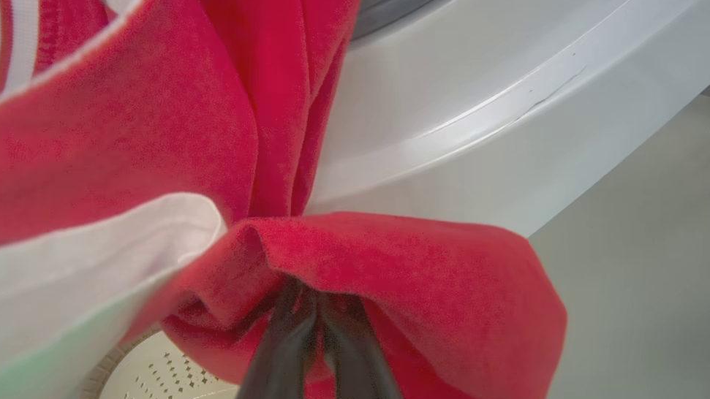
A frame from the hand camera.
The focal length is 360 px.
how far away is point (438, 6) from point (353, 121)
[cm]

About 6.5 centimetres, straight-line.

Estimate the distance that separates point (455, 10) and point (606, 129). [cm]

Roughly 13.1 centimetres.

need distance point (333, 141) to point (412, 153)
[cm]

I get 4.6 centimetres.

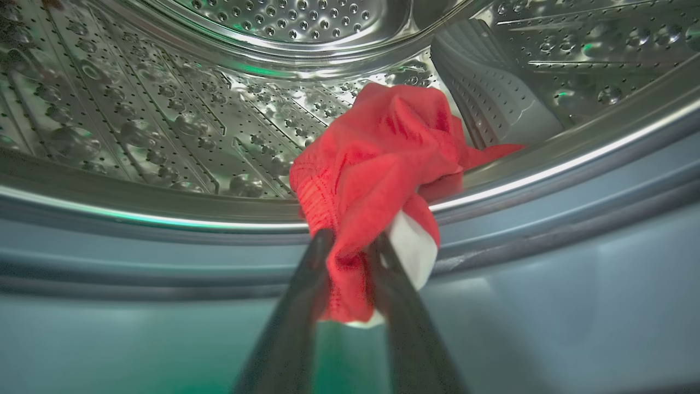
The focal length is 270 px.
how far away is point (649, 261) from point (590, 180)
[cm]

About 3.4 centimetres, straight-line.

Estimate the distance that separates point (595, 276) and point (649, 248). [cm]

Roughly 1.9 centimetres.

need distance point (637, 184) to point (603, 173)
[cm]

I get 1.1 centimetres.

